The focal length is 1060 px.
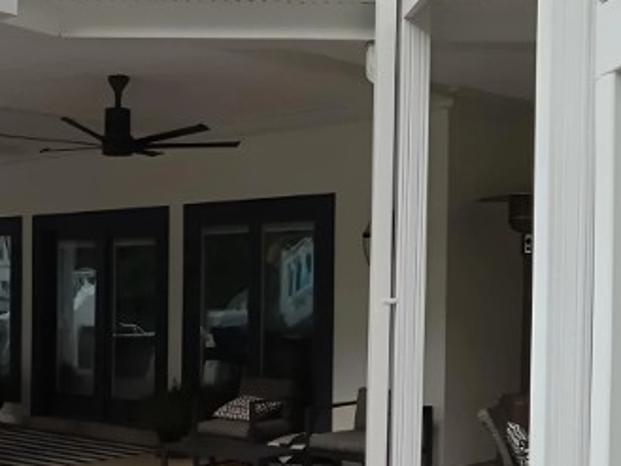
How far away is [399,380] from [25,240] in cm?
649

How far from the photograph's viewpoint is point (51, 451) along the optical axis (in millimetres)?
8504

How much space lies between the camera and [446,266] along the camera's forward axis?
734cm

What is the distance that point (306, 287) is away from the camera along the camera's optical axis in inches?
324

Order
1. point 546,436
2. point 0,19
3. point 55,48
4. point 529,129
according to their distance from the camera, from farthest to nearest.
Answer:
point 529,129 > point 55,48 > point 0,19 > point 546,436

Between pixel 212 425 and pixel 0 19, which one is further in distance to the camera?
pixel 212 425

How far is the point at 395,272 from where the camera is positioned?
15.5 ft

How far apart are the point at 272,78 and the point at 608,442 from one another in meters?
4.54

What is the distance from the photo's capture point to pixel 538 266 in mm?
2789

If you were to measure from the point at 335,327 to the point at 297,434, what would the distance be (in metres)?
1.05

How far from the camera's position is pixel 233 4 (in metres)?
5.24

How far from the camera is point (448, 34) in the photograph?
5244mm

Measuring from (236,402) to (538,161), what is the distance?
4.98 m

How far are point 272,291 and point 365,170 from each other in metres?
1.27

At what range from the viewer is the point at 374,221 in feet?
16.3

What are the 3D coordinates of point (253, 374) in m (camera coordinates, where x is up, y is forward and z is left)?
(-1.13, 8.48, 0.45)

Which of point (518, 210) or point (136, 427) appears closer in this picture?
point (518, 210)

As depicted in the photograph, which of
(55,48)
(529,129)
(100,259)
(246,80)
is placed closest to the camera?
(55,48)

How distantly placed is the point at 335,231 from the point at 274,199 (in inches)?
25.5

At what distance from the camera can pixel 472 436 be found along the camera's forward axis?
7612mm

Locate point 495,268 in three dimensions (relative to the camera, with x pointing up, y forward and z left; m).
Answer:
(-0.26, 7.77, -1.29)

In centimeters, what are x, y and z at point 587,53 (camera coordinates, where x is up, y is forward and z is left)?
(43, 278, -67)

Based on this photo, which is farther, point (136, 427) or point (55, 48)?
point (136, 427)
